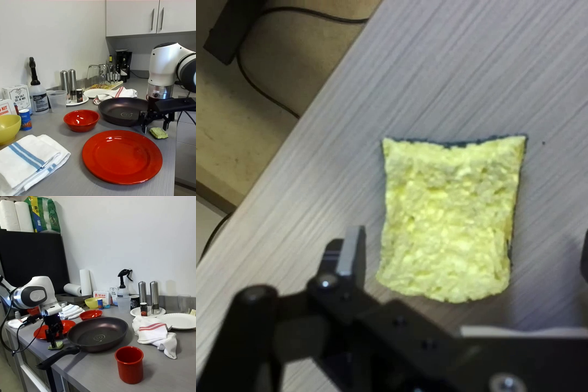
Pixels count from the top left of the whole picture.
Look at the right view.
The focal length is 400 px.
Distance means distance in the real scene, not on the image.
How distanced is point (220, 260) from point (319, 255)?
48 mm

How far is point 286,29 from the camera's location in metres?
1.067

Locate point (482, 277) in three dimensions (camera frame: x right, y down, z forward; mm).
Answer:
(36, 32, 157)

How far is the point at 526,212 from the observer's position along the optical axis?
0.544 feet

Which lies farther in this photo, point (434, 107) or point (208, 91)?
point (208, 91)

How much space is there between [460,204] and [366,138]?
4.5 centimetres

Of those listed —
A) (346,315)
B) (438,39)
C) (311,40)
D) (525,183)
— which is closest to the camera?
(346,315)

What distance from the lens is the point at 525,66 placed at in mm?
141

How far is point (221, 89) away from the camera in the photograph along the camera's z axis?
3.739 feet

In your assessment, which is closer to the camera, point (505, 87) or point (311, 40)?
point (505, 87)

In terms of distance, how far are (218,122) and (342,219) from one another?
114.3 cm

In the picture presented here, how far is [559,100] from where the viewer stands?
0.145m

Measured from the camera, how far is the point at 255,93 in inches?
44.93

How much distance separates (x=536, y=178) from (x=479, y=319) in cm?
7.7

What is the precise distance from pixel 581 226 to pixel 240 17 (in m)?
1.053

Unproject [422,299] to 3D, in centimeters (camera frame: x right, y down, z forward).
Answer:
(1.4, 4.9, 18.9)

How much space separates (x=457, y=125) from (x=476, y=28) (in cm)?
3.4

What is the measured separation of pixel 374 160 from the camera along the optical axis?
16.0 centimetres

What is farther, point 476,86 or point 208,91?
point 208,91

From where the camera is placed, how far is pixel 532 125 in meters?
0.150

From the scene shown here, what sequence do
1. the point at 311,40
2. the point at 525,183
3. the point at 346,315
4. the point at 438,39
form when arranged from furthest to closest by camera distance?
1. the point at 311,40
2. the point at 525,183
3. the point at 438,39
4. the point at 346,315

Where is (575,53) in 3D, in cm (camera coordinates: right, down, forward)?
(6.4, -5.0, 13.8)

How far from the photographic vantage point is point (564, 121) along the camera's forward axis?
0.487 feet
